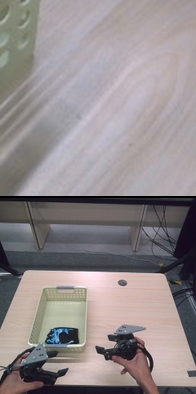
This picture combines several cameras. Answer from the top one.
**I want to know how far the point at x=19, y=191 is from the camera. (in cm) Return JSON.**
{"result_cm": 18.1}

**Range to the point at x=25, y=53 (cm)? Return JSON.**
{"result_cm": 20.9}

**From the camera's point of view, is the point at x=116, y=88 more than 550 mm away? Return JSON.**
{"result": false}

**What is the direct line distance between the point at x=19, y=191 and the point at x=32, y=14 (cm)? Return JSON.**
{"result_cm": 8.2}

